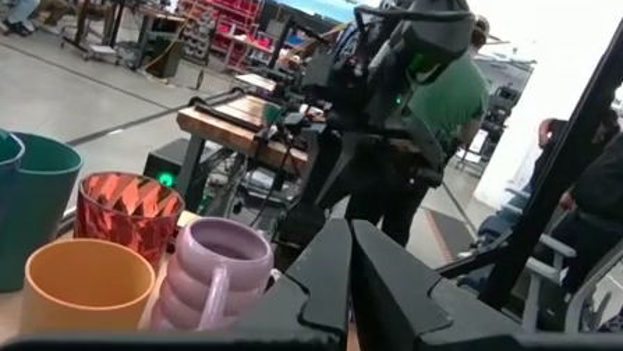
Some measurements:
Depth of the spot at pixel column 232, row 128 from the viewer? 1.81 m
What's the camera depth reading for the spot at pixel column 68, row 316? 0.26 m
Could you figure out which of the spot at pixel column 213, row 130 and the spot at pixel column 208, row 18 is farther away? the spot at pixel column 208, row 18
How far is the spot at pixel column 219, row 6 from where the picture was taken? 5.26 m
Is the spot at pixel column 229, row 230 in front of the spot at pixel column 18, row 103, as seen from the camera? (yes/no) yes
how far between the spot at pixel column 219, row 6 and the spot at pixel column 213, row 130 3.99 m
